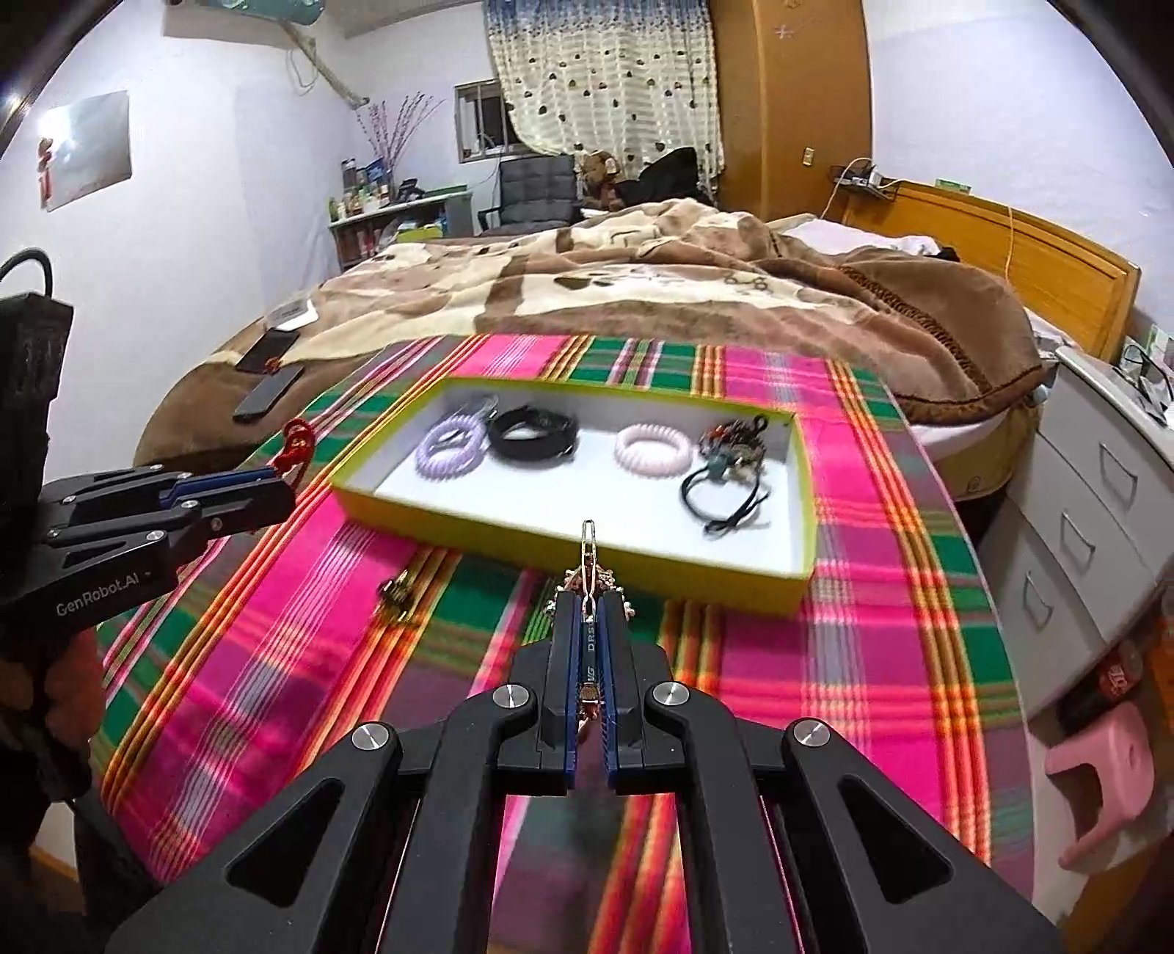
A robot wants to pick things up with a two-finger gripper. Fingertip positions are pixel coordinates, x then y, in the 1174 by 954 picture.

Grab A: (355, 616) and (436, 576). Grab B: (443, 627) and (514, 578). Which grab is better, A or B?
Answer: A

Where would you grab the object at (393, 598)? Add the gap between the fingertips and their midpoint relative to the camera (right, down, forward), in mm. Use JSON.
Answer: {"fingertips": [[363, 578], [436, 620]], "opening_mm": 58, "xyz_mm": [-100, 56, 222]}

